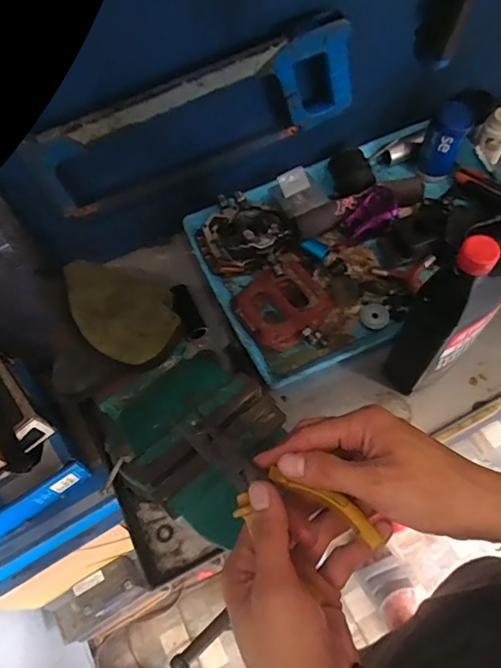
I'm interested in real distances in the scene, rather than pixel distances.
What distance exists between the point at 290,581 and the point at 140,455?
16.4 cm

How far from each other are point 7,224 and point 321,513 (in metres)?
0.460

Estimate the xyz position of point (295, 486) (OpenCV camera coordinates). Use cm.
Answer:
(3.0, 10.2, 32.1)

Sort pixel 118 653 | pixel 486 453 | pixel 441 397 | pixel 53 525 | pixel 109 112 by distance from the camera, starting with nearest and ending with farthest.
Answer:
pixel 109 112
pixel 441 397
pixel 53 525
pixel 118 653
pixel 486 453

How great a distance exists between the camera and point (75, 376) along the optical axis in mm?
483

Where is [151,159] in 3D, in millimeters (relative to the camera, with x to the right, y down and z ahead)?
(-122, -215, 601)

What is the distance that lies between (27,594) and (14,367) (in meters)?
0.466

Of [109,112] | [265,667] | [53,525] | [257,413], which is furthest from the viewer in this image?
[53,525]

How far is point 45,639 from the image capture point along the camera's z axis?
1.027 m

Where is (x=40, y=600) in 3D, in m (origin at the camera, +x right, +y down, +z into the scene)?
(-0.415, 0.526, 0.951)

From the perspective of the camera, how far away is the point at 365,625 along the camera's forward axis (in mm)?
1254

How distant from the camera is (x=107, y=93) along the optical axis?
507mm

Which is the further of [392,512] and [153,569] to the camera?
[153,569]

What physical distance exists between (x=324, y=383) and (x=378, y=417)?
30.2cm

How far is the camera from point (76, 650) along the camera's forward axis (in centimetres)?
114.4

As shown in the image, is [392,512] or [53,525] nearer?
[392,512]

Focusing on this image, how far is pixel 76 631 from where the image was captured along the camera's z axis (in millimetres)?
1049

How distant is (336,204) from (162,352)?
349 mm

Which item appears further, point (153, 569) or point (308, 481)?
point (153, 569)

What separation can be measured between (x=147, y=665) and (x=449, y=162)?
135.3cm

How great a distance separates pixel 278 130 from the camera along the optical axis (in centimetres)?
63.9

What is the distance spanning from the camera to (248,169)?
2.244ft

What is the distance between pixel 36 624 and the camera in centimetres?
101.0
